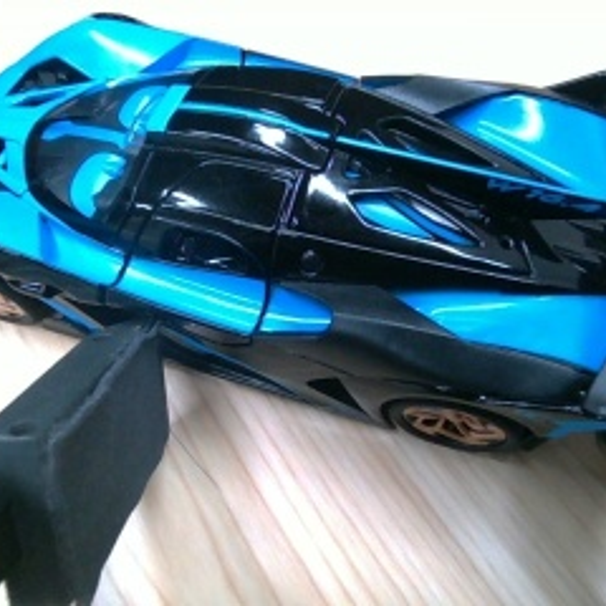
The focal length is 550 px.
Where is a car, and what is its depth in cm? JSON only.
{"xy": [415, 248], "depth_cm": 7.8}
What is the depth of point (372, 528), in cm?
9.8
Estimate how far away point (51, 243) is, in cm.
8.7
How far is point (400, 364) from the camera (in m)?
0.075
